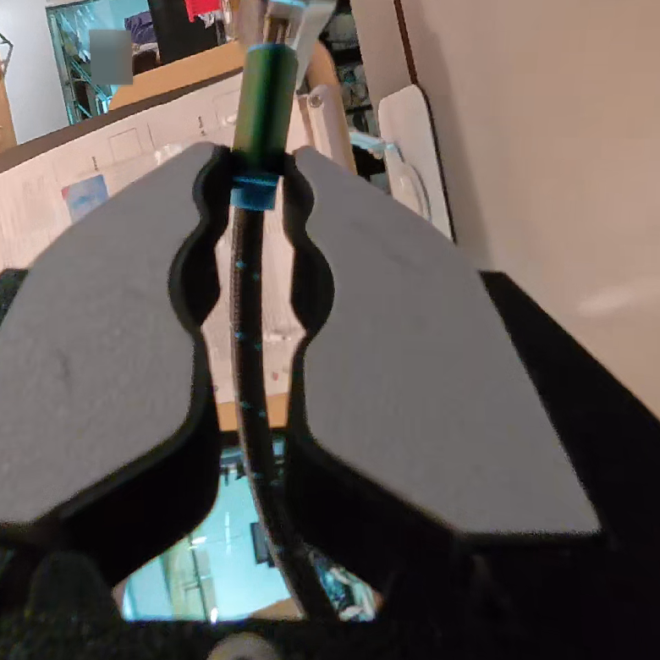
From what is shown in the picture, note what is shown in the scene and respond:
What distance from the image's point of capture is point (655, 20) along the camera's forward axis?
11.51 inches

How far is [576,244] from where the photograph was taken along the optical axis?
41.5 cm

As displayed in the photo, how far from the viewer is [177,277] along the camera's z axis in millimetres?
91

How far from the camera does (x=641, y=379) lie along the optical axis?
15.39 inches

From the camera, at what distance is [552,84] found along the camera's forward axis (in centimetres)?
38.5

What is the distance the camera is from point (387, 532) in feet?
0.239

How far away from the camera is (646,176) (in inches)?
13.11
